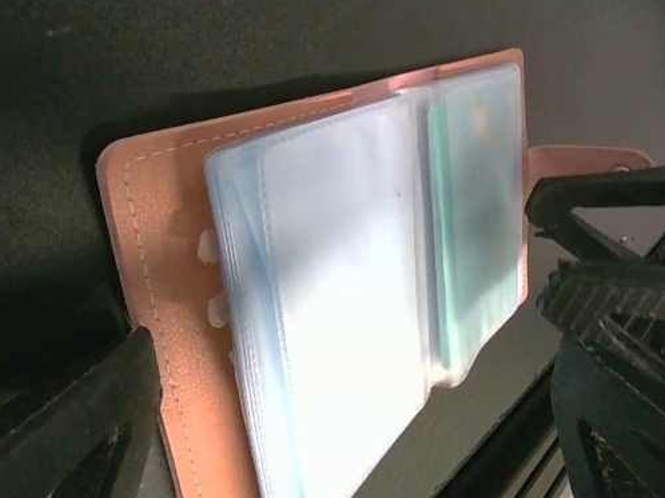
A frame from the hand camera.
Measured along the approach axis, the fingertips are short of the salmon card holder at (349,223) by 0.03m.
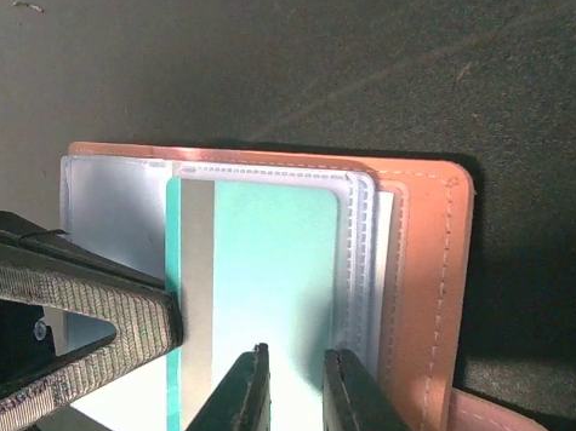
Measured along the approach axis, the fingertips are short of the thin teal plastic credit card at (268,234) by 0.02m.
